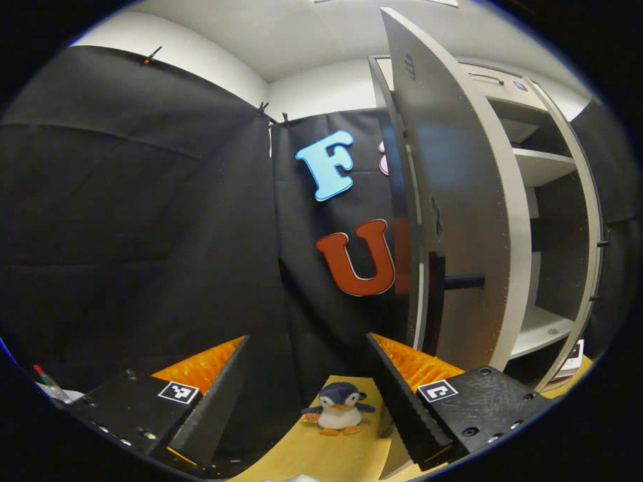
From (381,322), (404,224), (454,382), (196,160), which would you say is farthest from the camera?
(381,322)

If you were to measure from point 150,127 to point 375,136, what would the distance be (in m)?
0.91

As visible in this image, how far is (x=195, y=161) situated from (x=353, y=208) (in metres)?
0.67

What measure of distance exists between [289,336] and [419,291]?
0.90 m

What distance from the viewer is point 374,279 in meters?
0.92

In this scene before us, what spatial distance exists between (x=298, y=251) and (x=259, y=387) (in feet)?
2.44

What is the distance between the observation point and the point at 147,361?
43.6 centimetres

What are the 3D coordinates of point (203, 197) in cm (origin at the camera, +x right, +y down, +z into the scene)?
(-38.6, -16.4, 66.8)

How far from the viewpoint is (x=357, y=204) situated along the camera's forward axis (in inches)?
38.25

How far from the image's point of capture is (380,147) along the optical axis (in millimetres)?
930

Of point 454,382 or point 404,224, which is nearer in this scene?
point 454,382

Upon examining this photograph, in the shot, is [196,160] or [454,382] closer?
[454,382]

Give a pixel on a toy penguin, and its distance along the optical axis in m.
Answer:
(338,408), 0.463 m

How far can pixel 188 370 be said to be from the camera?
0.09 metres

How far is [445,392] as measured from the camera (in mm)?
62

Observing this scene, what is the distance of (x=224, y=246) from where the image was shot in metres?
0.75

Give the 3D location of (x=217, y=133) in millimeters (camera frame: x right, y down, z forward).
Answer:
(-377, -449, 684)

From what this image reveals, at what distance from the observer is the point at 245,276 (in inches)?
33.02
